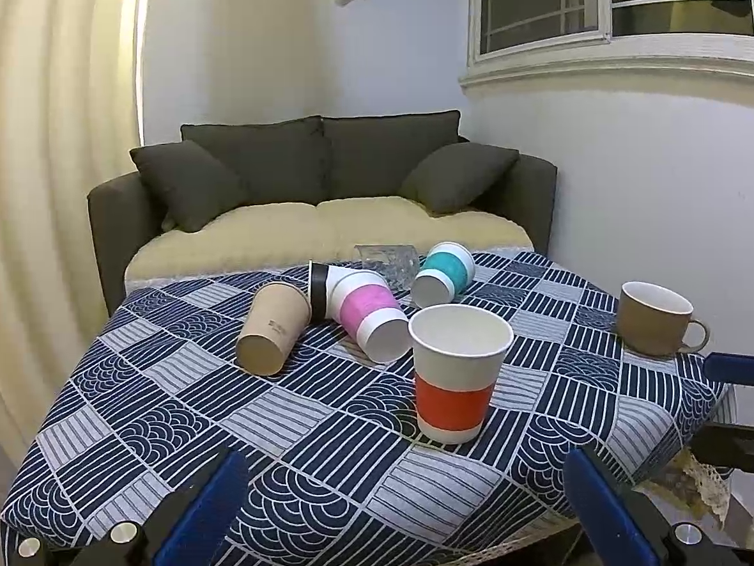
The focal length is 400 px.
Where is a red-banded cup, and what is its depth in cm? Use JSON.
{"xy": [461, 344], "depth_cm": 27.2}
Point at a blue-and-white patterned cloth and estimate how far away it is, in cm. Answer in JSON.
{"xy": [354, 497], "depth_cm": 25.3}
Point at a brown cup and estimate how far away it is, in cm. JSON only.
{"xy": [653, 318], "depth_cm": 39.3}
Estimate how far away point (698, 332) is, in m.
0.614
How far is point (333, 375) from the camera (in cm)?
38.0
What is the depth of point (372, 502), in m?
0.252
